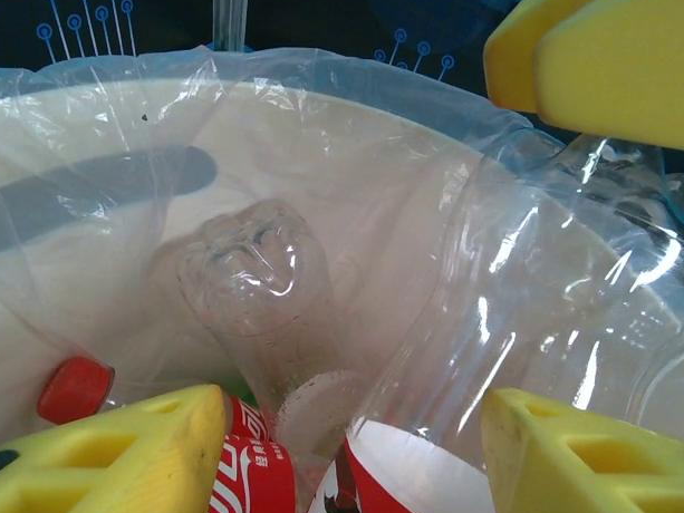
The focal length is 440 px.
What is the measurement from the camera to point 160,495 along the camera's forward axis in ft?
0.22

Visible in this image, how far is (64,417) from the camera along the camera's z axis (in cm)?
18.6

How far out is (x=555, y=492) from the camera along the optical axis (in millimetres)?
61

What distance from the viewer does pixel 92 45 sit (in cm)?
52.2

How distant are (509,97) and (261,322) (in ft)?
0.40

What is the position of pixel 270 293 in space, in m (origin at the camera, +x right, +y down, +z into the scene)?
(-0.029, 0.015, 0.176)

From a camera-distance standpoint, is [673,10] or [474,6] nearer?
[673,10]

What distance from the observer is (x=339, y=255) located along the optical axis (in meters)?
0.20

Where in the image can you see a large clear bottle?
(523, 308)

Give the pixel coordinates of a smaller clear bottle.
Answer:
[257,274]

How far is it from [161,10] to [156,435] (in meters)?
0.66

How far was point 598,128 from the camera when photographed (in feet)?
0.24

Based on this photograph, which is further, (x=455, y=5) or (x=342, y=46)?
(x=342, y=46)

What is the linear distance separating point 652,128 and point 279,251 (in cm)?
13.3

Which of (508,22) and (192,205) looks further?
(192,205)

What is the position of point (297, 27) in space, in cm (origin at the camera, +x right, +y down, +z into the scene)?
(-6.7, -34.3, 64.2)

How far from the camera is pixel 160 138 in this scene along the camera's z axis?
0.15 meters

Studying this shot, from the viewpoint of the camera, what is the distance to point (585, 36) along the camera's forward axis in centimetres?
6.6
